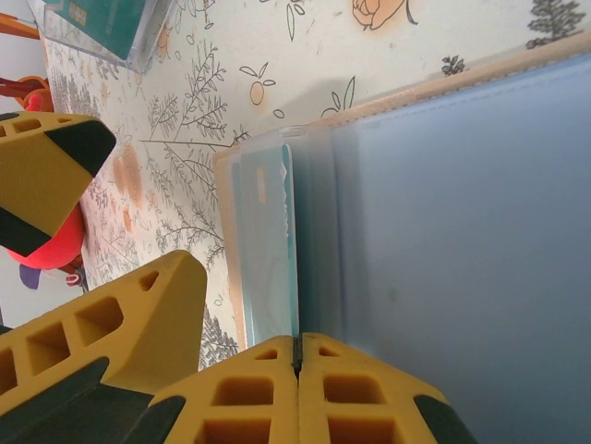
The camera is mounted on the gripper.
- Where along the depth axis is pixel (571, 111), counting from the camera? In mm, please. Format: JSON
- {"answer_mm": 60}
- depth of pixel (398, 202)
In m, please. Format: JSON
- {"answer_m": 0.089}
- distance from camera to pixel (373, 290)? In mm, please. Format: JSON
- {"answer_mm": 100}
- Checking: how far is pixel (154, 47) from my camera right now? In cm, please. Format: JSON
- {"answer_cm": 19.3}
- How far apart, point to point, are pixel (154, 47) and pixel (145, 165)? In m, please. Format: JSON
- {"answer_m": 0.079}
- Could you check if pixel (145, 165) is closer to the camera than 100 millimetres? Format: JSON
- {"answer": false}
